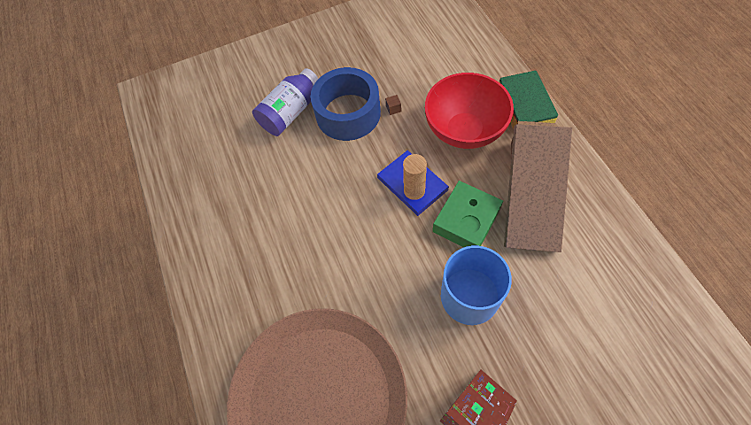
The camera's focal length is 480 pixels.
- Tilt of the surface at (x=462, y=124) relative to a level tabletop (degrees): 0 degrees
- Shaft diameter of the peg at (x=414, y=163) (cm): 3.0 cm
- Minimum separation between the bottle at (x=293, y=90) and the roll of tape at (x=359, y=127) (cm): 0.6 cm
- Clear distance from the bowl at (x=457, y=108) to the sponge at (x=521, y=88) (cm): 1.0 cm
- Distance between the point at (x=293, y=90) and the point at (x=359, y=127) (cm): 11.3 cm
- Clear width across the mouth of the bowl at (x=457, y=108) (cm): 11.6 cm
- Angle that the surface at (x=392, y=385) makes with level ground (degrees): 40 degrees
